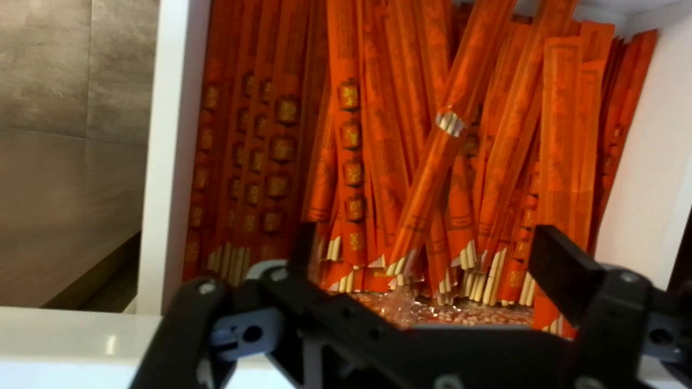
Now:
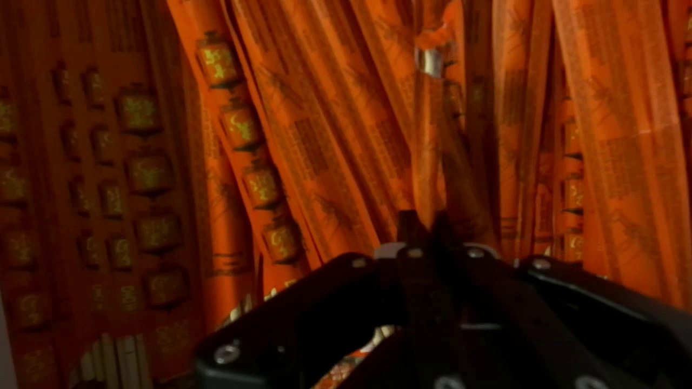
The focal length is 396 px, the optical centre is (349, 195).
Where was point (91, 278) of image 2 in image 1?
[231, 206]
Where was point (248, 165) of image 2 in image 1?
[350, 159]
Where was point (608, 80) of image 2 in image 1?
[561, 157]
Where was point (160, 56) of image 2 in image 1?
[310, 81]
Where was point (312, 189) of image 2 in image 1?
[384, 181]
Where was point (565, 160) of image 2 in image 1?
[528, 197]
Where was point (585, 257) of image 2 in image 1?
[526, 257]
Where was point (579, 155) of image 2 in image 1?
[536, 196]
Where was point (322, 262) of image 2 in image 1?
[376, 226]
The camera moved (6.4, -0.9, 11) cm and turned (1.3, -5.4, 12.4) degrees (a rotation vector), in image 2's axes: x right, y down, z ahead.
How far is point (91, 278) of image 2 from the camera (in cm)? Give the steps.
Same point in image 1: (231, 206)
Lens distortion: small
With the camera's turn undone = (231, 206) rotated by (-1.3, 5.4, -12.4) degrees = (276, 235)
Disparity in x = 276 − 91 = 185 px
Pixels from centre = 276 − 349 = -73 px
Depth = (focal length × move right − pixels from centre × move ahead) / disparity = (396 × 6.4 − (-73) × 11) / 185 = (2534.4 − (-803)) / 185 = 3337.4 / 185 = 18.0 cm
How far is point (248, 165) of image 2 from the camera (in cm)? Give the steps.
Same point in image 1: (350, 159)
Lens distortion: small
With the camera's turn undone = (350, 159) rotated by (-1.3, 5.4, -12.4) degrees = (380, 164)
Disparity in x = 380 − 248 = 132 px
Pixels from centre = 380 − 349 = 31 px
Depth = (focal length × move right − pixels from centre × move ahead) / disparity = (396 × 6.4 − 31 × 11) / 132 = (2534.4 − 341) / 132 = 2193.4 / 132 = 16.6 cm
